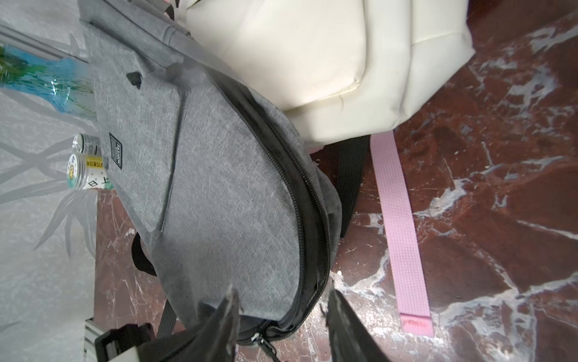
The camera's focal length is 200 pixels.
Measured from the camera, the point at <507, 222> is 163 mm away.
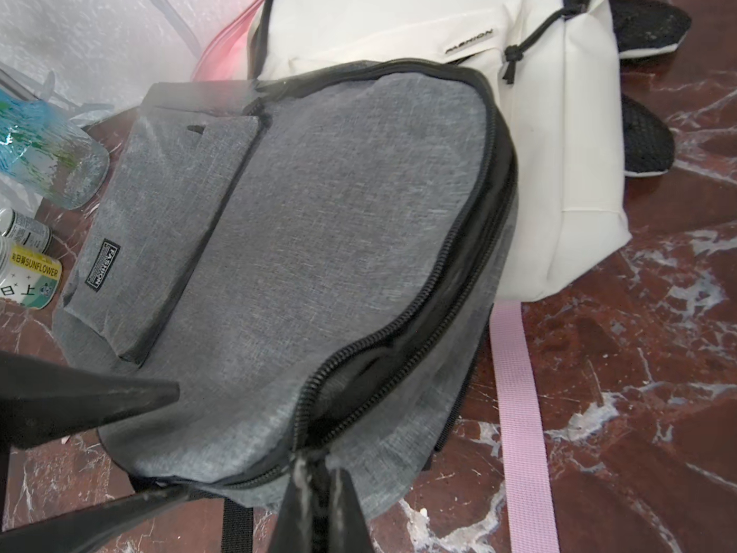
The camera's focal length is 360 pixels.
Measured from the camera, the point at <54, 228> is 546 mm away.
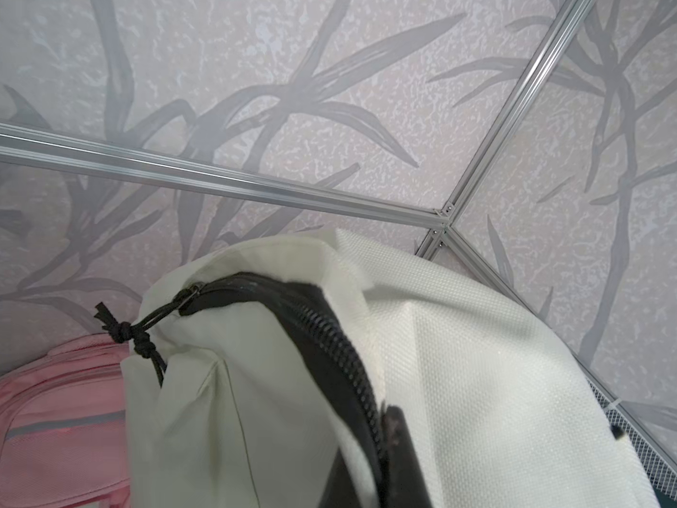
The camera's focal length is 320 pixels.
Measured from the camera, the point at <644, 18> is 435 mm away.
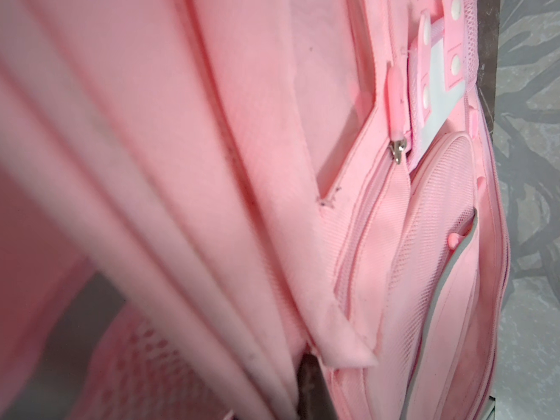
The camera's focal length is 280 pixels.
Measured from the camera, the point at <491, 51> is 422 mm away.
